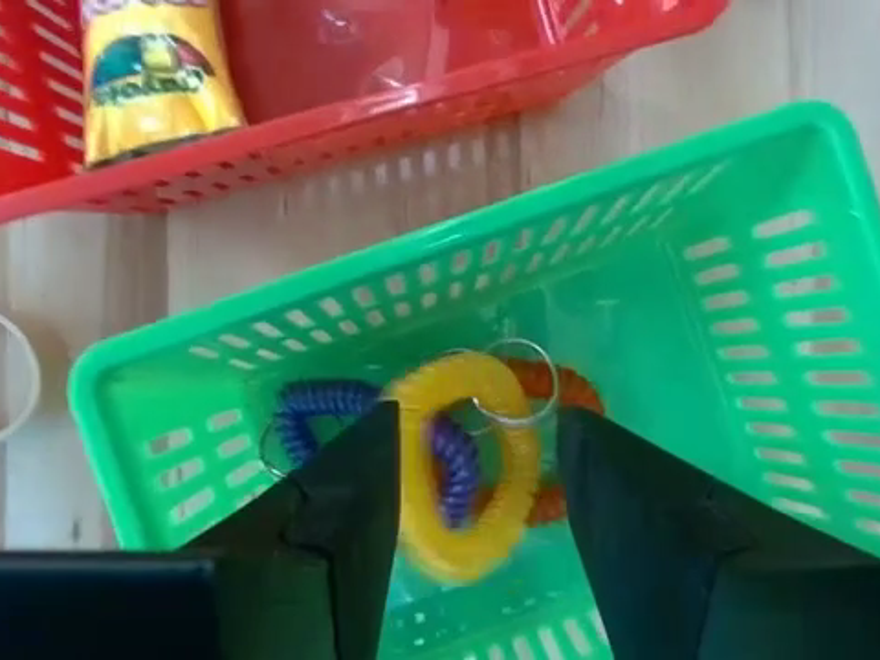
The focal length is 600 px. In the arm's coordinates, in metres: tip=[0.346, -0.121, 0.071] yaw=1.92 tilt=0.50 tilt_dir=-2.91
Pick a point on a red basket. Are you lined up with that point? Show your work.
Red basket: at (365, 74)
Where the gripper would land: (459, 434)
Gap right in the picture ≈ -0.024 m
Gap up in the picture ≈ 0.098 m
Picture right, in the arm's axes = (cos(yaw), sin(yaw)) = (cos(1.92), sin(1.92)) = (-0.342, 0.940)
Picture up, in the arm's axes = (-sin(yaw), cos(yaw)) = (-0.940, -0.342)
Move = gap right · picture right + gap up · picture up = -0.024 · (-0.342, 0.940) + 0.098 · (-0.940, -0.342) = (-0.084, -0.056) m
New position = tip + move = (0.346, -0.121) + (-0.084, -0.056) = (0.262, -0.177) m
Length of the move = √((-0.084)² + (-0.056)²) = 0.101 m
Lined up (within 0.02 m)? 0.101 ≥ 0.02, so no
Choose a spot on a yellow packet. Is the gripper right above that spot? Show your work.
Yellow packet: at (160, 94)
Where the gripper would land: (459, 434)
Gap right in the picture ≈ -0.064 m
Gap up in the picture ≈ 0.070 m
Picture right, in the arm's axes = (cos(yaw), sin(yaw)) = (cos(1.92), sin(1.92)) = (-0.342, 0.940)
Picture up, in the arm's axes = (-sin(yaw), cos(yaw)) = (-0.940, -0.342)
Move = gap right · picture right + gap up · picture up = -0.064 · (-0.342, 0.940) + 0.070 · (-0.940, -0.342) = (-0.044, -0.084) m
New position = tip + move = (0.346, -0.121) + (-0.044, -0.084) = (0.302, -0.205) m
Length of the move = √((-0.044)² + (-0.084)²) = 0.095 m
Lined up (within 0.02 m)? 0.095 ≥ 0.02, so no
